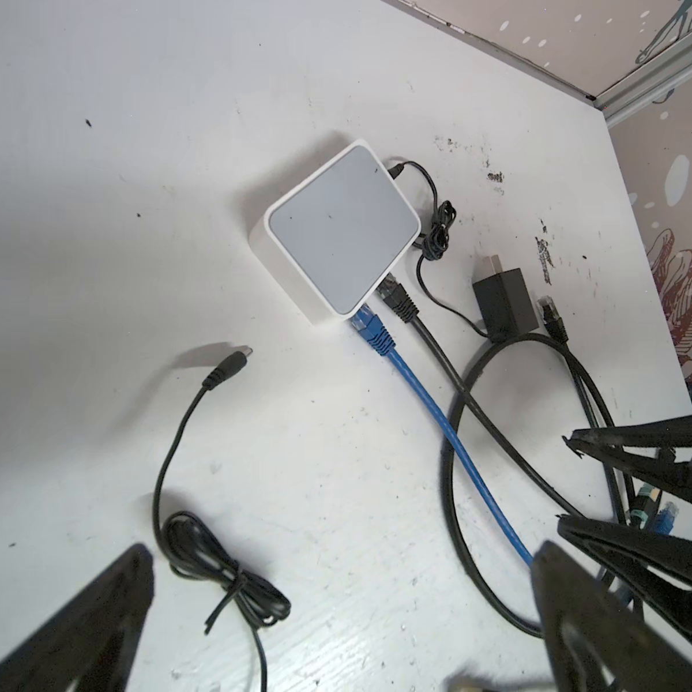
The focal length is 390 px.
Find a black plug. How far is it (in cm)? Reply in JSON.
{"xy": [502, 296], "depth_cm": 29.8}
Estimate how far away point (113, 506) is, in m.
0.156
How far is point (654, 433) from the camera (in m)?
0.215
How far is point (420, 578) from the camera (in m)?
0.229
